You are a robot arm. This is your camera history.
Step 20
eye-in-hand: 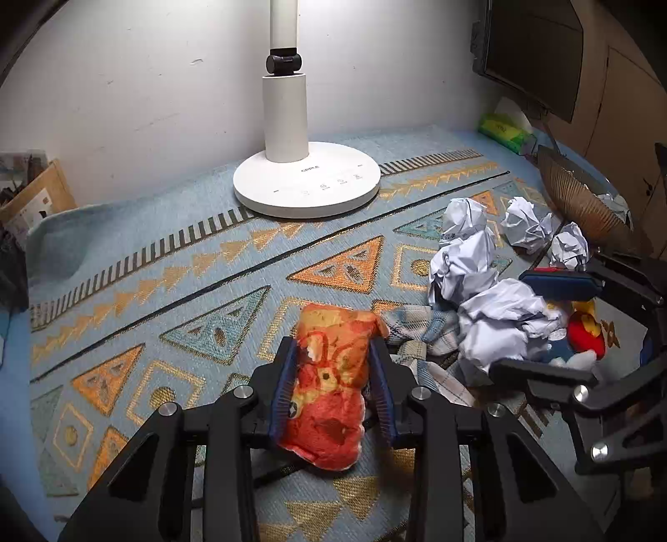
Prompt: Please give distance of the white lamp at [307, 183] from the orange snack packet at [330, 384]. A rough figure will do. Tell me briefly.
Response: Around 7 in.

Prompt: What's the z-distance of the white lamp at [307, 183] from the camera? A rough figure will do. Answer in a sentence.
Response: I'd say 9 in.

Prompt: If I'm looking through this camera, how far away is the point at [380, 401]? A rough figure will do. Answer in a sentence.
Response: That's 3 in.

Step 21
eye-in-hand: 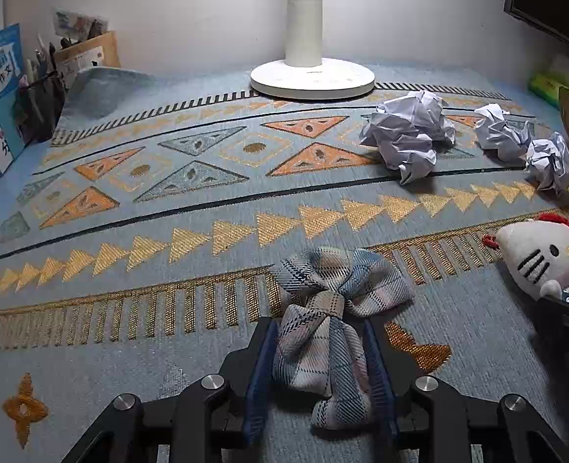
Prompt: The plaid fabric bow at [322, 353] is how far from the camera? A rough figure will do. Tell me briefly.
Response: About 4 in from the camera.

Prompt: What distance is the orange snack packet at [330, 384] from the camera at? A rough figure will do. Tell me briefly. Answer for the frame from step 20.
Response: 4 in.

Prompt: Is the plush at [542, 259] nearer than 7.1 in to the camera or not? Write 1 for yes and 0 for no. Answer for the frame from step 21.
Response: 1

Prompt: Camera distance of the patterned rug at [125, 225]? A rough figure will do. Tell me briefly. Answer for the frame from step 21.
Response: Roughly 7 in from the viewpoint.

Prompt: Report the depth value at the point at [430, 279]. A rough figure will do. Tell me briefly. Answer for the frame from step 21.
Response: Around 5 in.

